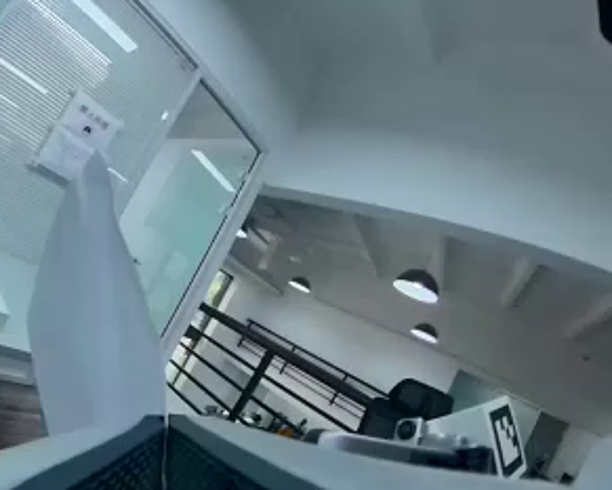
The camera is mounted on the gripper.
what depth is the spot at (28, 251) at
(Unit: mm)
1159 mm
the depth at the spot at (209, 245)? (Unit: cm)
237.7 cm
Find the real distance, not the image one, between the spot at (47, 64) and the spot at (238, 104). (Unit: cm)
135.6 cm
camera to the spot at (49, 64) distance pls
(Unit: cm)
105.7 cm
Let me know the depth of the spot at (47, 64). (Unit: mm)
1049 mm
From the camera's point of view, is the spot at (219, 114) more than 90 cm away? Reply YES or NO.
YES
